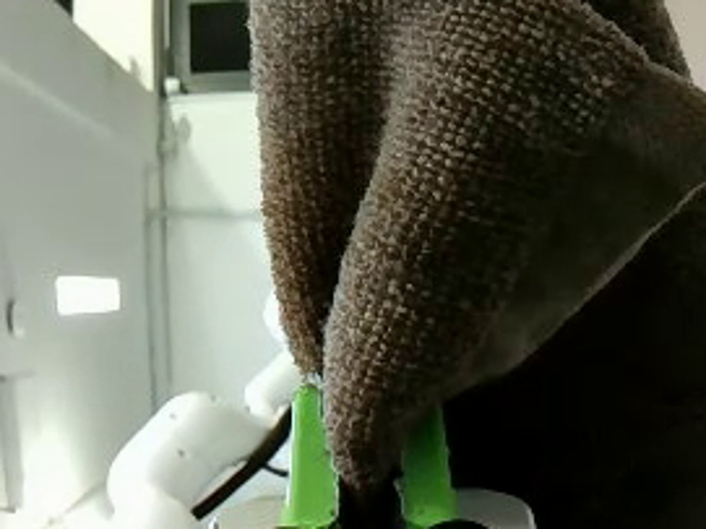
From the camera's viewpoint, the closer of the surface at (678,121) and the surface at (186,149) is the surface at (678,121).
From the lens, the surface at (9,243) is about 12.4 ft away.
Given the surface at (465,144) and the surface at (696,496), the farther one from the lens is the surface at (696,496).
